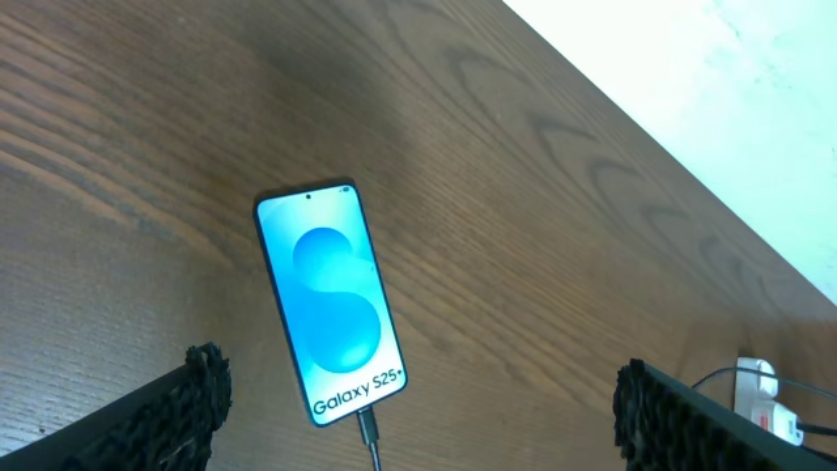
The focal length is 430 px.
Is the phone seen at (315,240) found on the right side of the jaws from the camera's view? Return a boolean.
false
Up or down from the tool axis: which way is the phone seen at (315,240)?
down
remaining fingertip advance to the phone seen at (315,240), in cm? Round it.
about 19 centimeters
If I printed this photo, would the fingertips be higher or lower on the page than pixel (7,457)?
higher
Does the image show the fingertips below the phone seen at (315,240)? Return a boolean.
true
